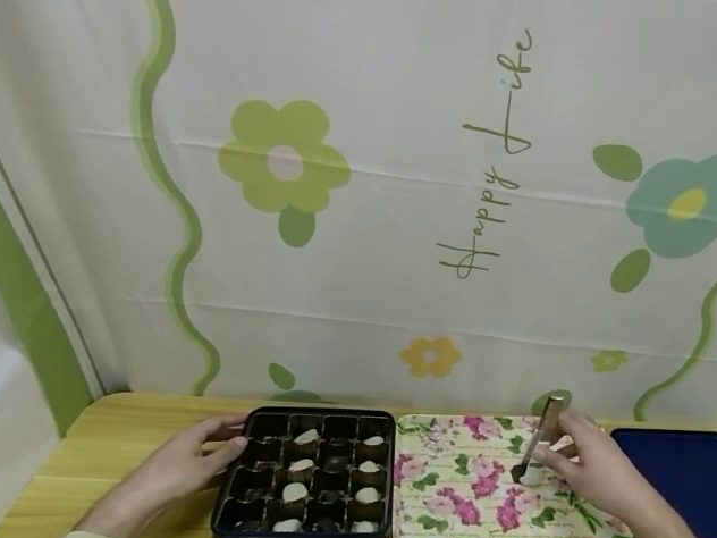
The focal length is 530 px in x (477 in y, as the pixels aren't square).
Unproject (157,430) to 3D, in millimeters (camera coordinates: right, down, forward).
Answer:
(-257, 235, 717)

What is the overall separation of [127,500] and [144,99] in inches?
15.79

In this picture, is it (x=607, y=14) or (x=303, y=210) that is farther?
(x=303, y=210)

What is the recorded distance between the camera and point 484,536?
0.559 meters

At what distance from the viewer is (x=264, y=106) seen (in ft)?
1.721

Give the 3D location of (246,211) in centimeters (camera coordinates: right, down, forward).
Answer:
(-11.3, -6.4, 59.2)

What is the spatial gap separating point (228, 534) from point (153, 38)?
0.518m

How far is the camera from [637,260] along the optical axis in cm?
56.0

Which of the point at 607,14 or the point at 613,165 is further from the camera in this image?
the point at 613,165

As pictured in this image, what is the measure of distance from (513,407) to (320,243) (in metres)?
0.375

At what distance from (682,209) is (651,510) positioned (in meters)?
0.340

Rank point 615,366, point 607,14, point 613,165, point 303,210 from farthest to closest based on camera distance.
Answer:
point 615,366 > point 303,210 > point 613,165 > point 607,14

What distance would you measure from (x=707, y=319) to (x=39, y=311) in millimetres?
781

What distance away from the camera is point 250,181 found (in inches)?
22.52

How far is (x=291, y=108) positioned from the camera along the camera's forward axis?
521mm

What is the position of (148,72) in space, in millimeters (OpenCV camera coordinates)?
(-178, -188, 523)

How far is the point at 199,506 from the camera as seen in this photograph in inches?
23.62

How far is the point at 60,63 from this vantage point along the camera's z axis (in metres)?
0.534

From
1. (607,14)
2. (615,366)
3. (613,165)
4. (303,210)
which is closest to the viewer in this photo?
(607,14)

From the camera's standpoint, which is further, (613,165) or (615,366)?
(615,366)

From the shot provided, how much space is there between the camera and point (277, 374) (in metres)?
0.738

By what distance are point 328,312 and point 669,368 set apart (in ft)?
1.512

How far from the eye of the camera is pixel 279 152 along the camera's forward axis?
1.796 ft
